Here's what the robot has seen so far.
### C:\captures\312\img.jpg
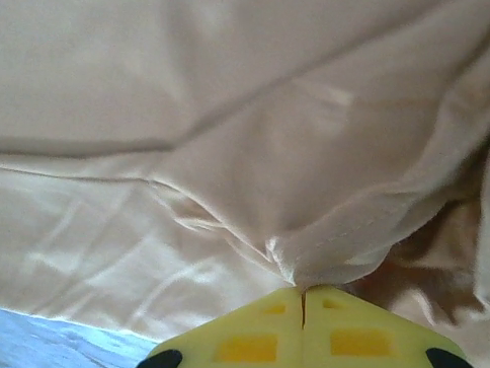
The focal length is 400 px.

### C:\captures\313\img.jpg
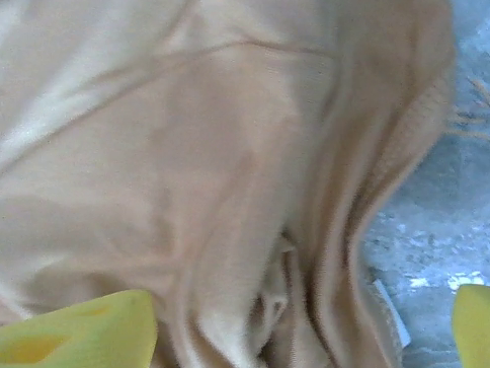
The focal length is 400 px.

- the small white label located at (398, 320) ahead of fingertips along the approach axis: 1.3 in
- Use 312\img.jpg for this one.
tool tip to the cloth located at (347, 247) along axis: 0.5 in
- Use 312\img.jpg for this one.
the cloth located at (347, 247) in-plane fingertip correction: 0.5 in to the right, 0.2 in up
